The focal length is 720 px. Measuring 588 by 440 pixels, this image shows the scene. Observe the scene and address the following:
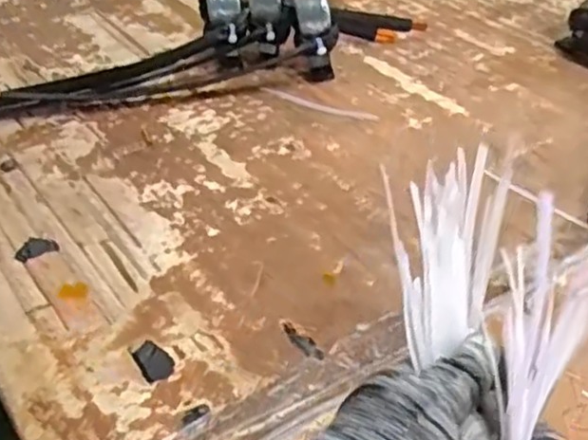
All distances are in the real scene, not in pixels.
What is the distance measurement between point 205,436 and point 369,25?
603mm

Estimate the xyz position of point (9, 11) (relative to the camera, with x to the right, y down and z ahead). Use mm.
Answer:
(-370, -270, 923)

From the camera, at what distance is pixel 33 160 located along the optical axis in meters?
0.671

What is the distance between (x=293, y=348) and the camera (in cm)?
51.1

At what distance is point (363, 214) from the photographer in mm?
639

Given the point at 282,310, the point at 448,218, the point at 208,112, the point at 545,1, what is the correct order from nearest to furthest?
1. the point at 448,218
2. the point at 282,310
3. the point at 208,112
4. the point at 545,1

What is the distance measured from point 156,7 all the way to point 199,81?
0.713 ft

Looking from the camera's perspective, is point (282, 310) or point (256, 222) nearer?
point (282, 310)

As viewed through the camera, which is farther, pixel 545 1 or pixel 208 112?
pixel 545 1

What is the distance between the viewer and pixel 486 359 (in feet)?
1.095

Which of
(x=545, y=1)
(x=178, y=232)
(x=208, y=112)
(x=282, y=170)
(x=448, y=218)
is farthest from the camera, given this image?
(x=545, y=1)

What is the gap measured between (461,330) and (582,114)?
53.7 cm

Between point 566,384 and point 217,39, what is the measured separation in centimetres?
51.3

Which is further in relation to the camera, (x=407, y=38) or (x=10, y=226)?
(x=407, y=38)

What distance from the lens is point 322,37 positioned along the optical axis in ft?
2.609

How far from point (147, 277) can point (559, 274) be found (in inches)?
13.18

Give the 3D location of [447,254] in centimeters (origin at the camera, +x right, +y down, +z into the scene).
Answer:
(7.5, 1.7, 35.4)

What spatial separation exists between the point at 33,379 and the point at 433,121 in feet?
1.587

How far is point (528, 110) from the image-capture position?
805 millimetres

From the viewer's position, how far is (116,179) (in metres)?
0.650

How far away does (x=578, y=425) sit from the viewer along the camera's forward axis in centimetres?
48.4

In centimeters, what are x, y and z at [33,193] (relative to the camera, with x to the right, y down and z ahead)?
(-23.2, -2.3, 63.2)

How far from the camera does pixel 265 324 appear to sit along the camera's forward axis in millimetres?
526
